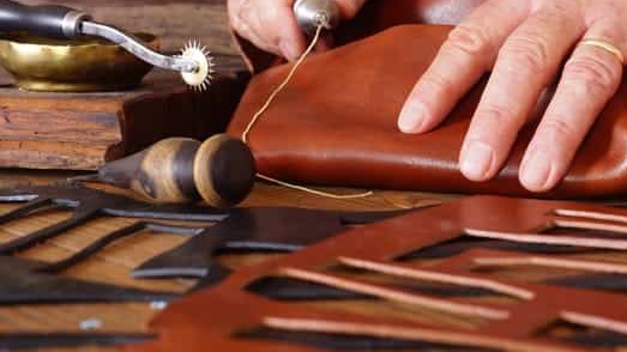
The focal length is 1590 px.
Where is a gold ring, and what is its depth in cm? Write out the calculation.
Position in the image: (604, 47)
Edges: (582, 40), (624, 55)
Apparent size = sqrt((624 - 582)^2 + (55 - 40)^2) = 45 px
Physical size: about 2.1 cm
Distance from the camera = focal length * physical size / apparent size = 1590 * 2.1 / 45 = 74.2 cm
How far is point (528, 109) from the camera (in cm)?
73.6
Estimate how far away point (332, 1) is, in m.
0.875
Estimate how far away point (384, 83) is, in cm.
79.6
